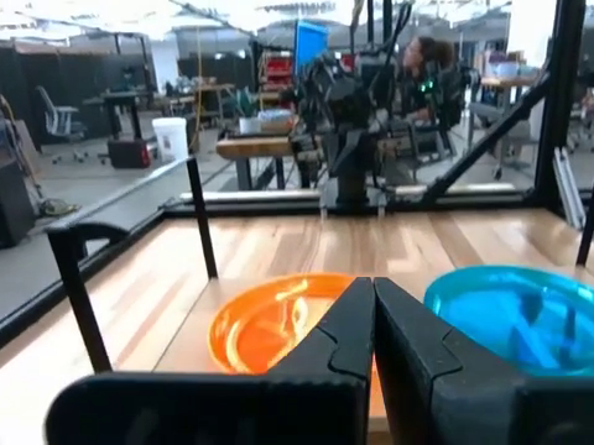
Report the depth value at point (396, 140).
Options: 92cm | 38cm | 24cm | 59cm
59cm
Identify the one closer to the camera: point (222, 350) or point (47, 127).
Options: point (222, 350) | point (47, 127)
point (222, 350)
Need depth of point (251, 368) from the camera.
Options: 31cm | 19cm
31cm
At what distance from the camera does point (267, 192) appear?
Options: 48cm | 178cm | 92cm
92cm
How far from the camera would you say point (12, 178) is?
Options: 1023cm | 1698cm | 371cm | 616cm
371cm
Between point (47, 127) and point (168, 142), how far is it?
Options: 190cm | 134cm
134cm
How far from the camera would you say point (168, 142) is?
Options: 474cm | 897cm
474cm
